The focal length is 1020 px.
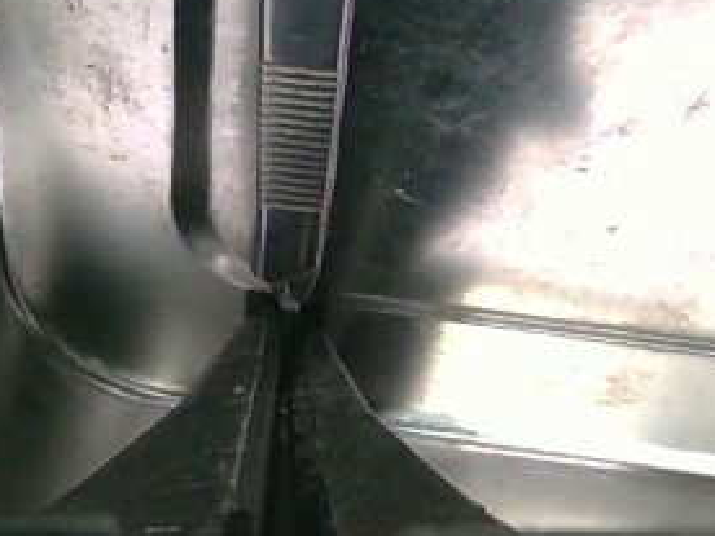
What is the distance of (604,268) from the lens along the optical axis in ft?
0.440

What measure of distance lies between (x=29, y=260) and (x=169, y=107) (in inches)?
1.36

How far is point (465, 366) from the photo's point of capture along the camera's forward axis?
14.9 cm

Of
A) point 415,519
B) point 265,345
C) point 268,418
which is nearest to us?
point 415,519

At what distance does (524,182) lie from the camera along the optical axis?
0.413 ft

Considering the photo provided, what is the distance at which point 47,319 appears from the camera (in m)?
0.148

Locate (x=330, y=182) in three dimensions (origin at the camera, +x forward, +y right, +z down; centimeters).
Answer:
(12.8, -0.4, -1.1)

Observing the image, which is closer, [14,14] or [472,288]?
[14,14]

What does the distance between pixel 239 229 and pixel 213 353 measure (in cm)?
2.5

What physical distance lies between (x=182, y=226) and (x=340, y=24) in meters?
0.038

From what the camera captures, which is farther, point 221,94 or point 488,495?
point 488,495

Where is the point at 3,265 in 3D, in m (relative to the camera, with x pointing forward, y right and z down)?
(0.141, -0.050, 0.000)

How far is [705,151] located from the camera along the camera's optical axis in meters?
0.121

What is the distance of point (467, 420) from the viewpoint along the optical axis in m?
0.156

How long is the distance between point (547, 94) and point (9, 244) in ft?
0.246

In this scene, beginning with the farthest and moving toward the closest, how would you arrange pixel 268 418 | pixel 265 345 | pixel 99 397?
pixel 99 397 > pixel 265 345 > pixel 268 418

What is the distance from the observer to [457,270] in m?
0.136

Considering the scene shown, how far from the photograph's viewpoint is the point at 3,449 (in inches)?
5.44

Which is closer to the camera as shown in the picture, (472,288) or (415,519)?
(415,519)

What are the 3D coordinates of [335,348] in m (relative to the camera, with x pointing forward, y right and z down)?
(0.135, -0.003, 0.010)

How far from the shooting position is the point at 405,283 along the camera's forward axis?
138mm
